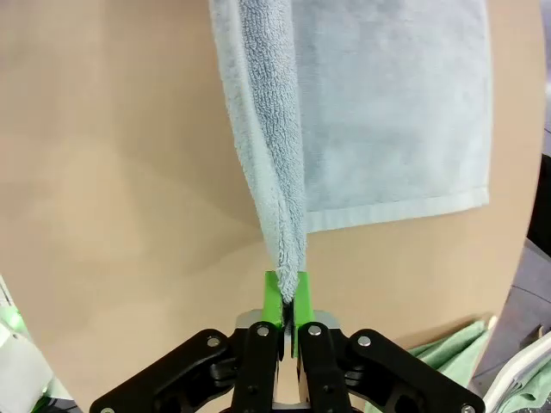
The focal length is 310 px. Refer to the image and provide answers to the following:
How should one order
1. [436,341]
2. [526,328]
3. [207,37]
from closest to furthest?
1. [207,37]
2. [436,341]
3. [526,328]

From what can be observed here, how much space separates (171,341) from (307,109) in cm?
23.7

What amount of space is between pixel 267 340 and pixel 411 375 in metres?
0.049

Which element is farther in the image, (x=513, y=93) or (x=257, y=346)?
(x=513, y=93)

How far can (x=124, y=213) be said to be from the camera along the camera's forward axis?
8.62 inches

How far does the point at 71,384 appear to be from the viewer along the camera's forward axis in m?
0.275

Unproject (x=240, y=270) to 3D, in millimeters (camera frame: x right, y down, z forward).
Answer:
(-30, 47, 252)

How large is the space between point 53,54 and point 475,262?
0.446 meters

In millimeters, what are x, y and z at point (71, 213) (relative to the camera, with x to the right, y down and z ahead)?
(-163, 0, 211)

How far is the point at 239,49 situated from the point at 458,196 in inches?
9.64

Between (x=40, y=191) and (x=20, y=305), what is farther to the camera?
(x=20, y=305)

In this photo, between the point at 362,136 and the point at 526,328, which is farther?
the point at 526,328

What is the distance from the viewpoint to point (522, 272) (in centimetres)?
164.8

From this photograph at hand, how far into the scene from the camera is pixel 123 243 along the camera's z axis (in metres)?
0.227

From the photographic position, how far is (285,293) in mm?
133

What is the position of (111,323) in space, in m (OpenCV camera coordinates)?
(-0.155, 0.104, 0.252)

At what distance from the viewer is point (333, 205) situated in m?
0.243

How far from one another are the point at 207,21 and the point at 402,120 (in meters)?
0.164

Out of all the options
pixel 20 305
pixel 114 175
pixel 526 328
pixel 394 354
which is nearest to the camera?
pixel 394 354

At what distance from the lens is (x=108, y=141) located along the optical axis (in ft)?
0.649

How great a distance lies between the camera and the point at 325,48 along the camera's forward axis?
0.199 m

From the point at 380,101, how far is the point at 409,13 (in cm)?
8.1

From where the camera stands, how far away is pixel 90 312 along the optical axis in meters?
0.244
